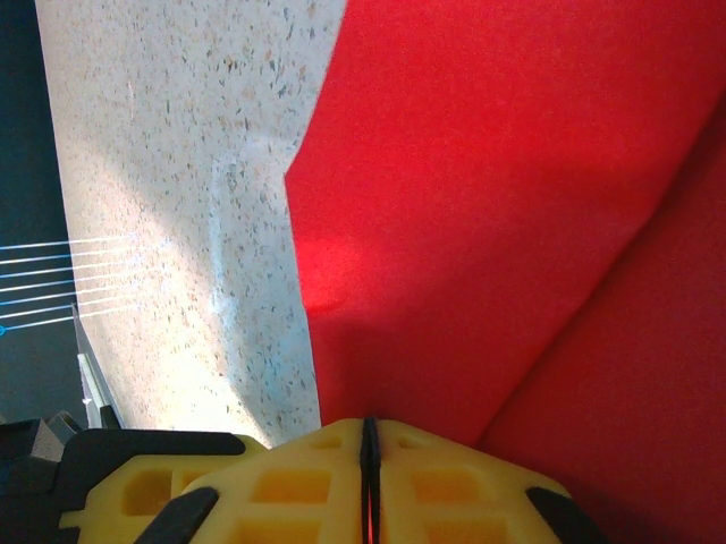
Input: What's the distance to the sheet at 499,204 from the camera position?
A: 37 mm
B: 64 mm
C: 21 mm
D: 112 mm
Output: B
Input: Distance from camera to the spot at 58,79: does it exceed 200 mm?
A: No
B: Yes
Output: B
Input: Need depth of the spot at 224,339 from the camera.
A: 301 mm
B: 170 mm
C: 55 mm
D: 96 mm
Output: B
